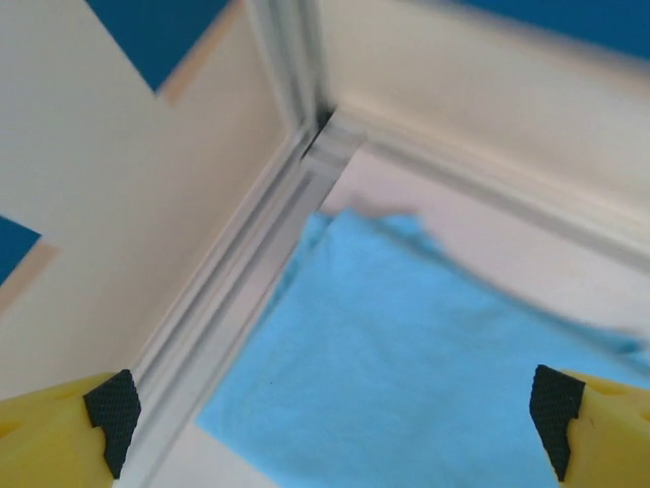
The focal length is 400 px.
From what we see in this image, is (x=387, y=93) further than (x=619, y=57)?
Yes

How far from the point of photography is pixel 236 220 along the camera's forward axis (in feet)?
1.24

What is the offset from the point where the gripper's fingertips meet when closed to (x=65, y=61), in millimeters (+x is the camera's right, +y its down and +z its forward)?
(-126, -122, 95)

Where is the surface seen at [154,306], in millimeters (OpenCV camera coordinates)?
(-147, 54, 342)

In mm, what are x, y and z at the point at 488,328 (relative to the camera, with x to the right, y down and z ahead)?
(119, 63, 292)

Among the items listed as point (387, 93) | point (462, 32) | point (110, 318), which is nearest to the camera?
point (462, 32)

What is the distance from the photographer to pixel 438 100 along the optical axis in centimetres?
32.5

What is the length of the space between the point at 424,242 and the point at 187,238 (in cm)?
20.0

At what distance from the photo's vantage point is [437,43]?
0.923ft

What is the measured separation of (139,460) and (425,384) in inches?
8.72

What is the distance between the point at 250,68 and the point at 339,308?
0.20 meters

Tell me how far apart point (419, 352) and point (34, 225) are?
25.5 cm

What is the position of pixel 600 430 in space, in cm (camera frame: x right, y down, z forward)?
(4.9, 3.4, 7.1)

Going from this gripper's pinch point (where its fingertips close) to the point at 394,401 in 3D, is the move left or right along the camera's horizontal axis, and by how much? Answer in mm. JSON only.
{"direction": "right", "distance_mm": 47}

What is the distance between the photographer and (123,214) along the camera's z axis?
266mm

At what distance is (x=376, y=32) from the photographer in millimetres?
302

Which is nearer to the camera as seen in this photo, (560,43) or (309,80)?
(560,43)

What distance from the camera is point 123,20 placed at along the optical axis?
20.6 centimetres

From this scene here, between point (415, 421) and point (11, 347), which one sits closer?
point (11, 347)

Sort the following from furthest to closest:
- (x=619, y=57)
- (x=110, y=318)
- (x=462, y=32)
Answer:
1. (x=110, y=318)
2. (x=462, y=32)
3. (x=619, y=57)

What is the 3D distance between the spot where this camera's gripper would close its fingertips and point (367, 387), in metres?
0.21

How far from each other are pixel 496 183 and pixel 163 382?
0.32m

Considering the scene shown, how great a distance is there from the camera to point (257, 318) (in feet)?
1.04

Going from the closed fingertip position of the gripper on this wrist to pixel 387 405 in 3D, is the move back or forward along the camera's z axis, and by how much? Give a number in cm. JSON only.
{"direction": "forward", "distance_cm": 18.6}

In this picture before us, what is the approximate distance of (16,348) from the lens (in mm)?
238

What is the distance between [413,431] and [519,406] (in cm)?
7.5

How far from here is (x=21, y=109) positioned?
0.18m
